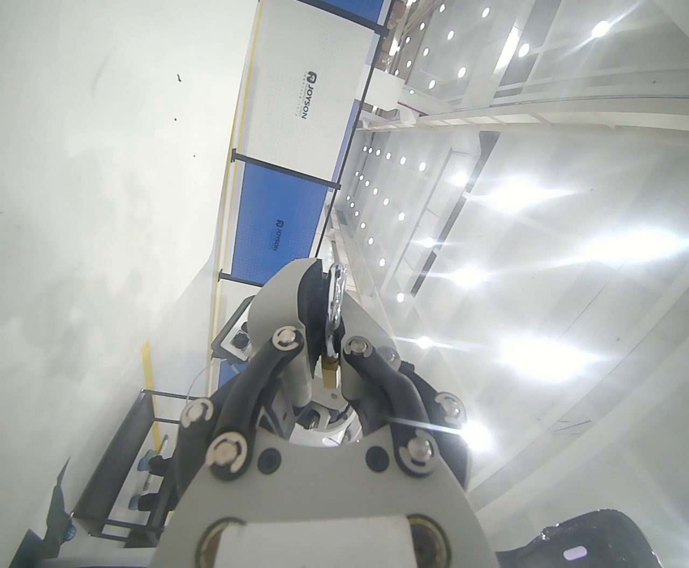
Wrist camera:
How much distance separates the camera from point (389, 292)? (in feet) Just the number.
19.9
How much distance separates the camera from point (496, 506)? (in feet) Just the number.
12.5
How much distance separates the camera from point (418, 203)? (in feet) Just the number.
18.4
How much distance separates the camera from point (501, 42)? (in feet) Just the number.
12.5
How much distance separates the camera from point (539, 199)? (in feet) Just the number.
12.4
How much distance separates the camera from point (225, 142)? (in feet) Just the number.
1.5
